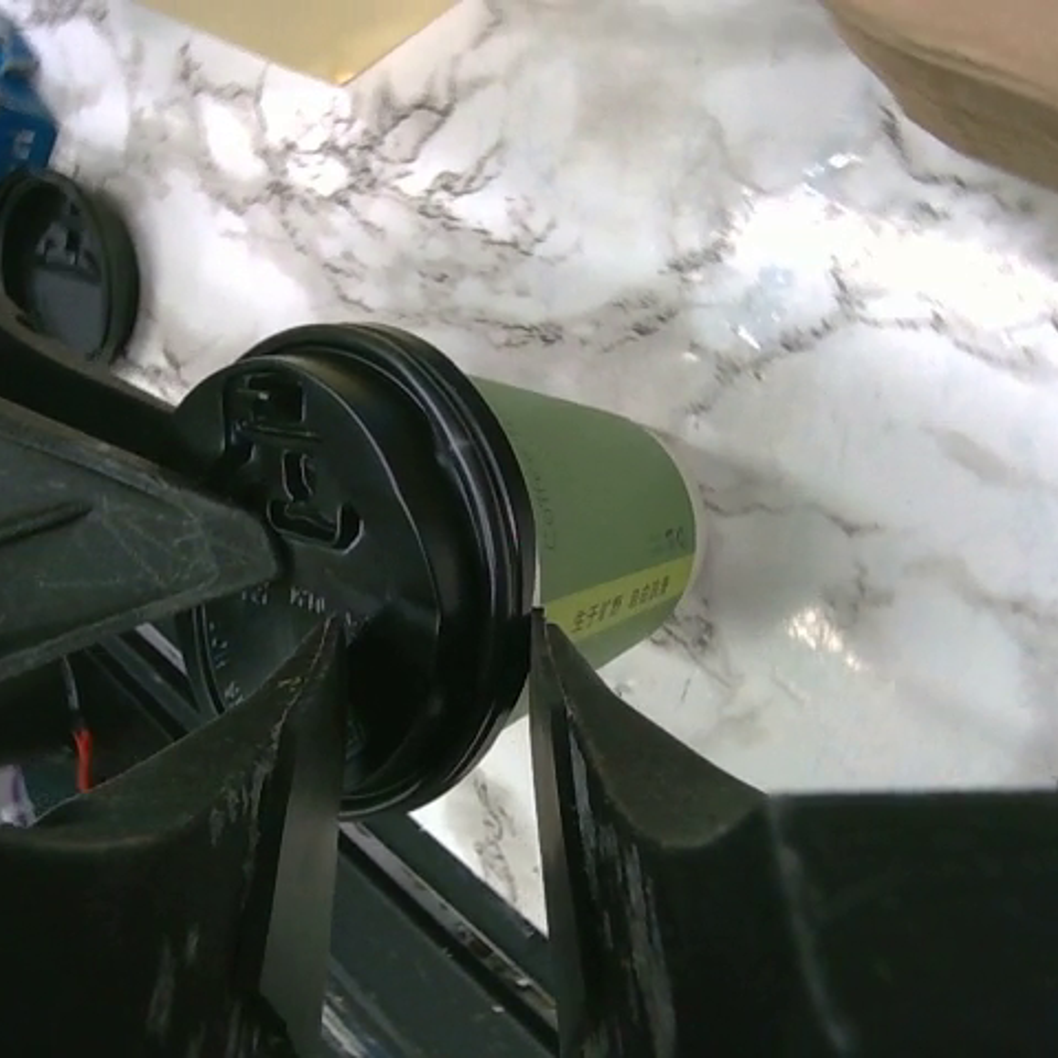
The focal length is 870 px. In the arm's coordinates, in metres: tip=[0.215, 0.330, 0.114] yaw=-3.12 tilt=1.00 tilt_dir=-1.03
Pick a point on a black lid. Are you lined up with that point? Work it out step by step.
Black lid: at (58, 247)
Going straight down, the gripper lands at: (442, 647)
Gap right in the picture ≈ -0.291 m
Gap up in the picture ≈ 0.137 m
Picture right, in the arm's axes = (cos(yaw), sin(yaw)) = (cos(-3.12), sin(-3.12)) = (-1.000, -0.022)
Picture up, in the arm's axes = (-sin(yaw), cos(yaw)) = (0.022, -1.000)
Move = gap right × picture right + gap up × picture up = -0.291 × (-1.000, -0.022) + 0.137 × (0.022, -1.000) = (0.294, -0.131) m
Target = tip + move = (0.215, 0.330) + (0.294, -0.131) = (0.509, 0.199) m
Distance to move = √(0.294² + (-0.131)²) = 0.322 m
Lined up (within 0.02 m)? 0.322 ≥ 0.02, so no
